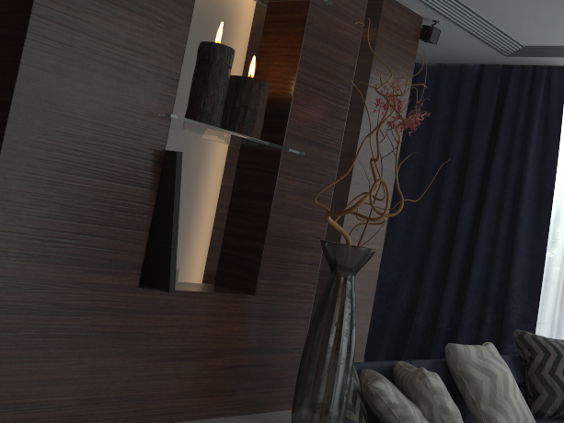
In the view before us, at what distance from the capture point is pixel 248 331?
1.50m

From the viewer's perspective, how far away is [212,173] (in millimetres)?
5502

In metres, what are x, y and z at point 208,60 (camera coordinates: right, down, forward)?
(-0.13, -0.26, 1.40)

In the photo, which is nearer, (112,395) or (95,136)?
(95,136)

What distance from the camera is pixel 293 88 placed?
151cm

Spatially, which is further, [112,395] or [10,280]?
[112,395]

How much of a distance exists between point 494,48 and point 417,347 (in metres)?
2.28

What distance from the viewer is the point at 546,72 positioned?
5737 millimetres

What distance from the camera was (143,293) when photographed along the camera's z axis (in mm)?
1304

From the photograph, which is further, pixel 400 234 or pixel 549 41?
pixel 400 234

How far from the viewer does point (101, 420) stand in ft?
4.20

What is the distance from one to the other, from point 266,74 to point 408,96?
11.9 ft

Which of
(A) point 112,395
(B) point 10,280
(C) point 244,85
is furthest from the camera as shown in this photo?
(C) point 244,85

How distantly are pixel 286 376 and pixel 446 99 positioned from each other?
195 inches

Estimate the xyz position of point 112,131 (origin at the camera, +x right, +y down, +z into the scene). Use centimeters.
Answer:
(-25, -12, 122)

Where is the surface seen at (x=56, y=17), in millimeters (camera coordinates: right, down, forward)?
(-309, -267, 1119)

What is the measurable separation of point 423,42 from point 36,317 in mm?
4956

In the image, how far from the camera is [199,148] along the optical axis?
212 inches

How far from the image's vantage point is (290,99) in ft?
4.95

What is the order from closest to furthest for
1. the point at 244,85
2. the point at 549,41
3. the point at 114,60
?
the point at 114,60 → the point at 244,85 → the point at 549,41

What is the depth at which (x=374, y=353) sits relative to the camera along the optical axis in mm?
6415

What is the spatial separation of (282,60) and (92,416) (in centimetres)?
71

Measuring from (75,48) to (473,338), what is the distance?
5.17 meters
